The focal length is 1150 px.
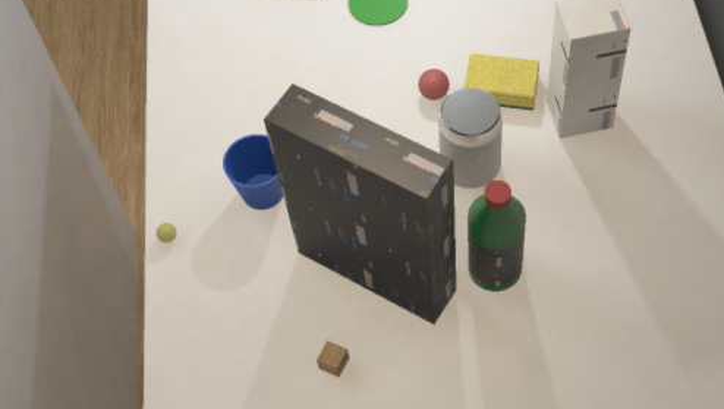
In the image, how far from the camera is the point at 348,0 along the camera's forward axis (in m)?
1.663

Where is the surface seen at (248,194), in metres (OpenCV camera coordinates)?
(-0.142, -0.013, 1.450)

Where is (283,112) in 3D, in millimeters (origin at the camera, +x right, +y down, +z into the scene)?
(-82, -97, 1211)

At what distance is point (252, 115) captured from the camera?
1.576m

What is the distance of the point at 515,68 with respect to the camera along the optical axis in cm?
154.1

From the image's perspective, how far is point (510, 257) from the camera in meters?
1.342

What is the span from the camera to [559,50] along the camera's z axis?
1.411m

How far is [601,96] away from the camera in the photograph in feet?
4.755

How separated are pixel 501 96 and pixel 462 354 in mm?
363

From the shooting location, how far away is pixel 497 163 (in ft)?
4.803

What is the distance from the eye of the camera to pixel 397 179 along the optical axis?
1.157 meters

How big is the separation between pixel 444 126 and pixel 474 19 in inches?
11.51

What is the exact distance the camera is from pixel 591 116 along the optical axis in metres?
1.485

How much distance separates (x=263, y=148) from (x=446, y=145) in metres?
0.238

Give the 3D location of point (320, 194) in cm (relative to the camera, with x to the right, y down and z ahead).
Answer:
(-4.6, -1.1, 127.8)

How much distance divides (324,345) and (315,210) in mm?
164
